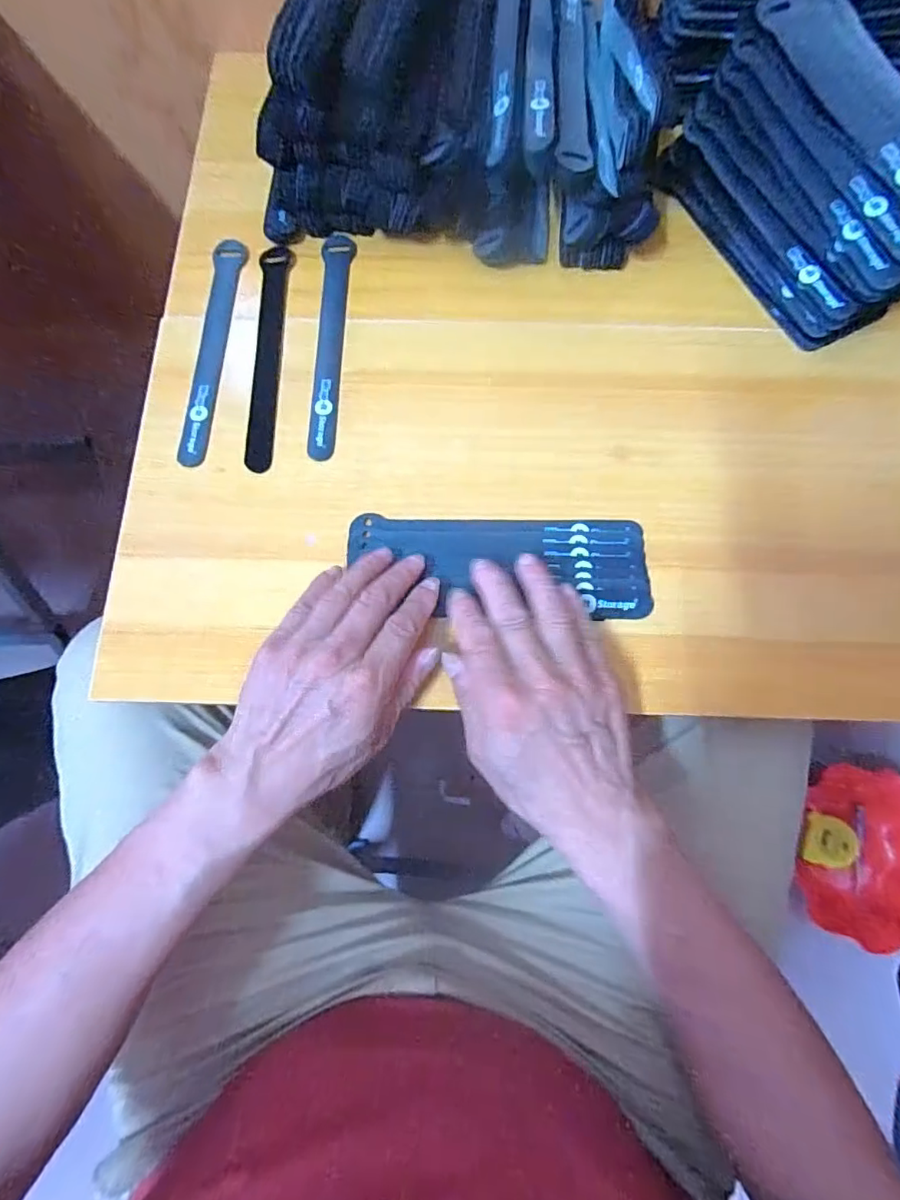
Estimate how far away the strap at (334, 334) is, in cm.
41.6
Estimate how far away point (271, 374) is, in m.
0.413
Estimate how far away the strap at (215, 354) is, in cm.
41.7
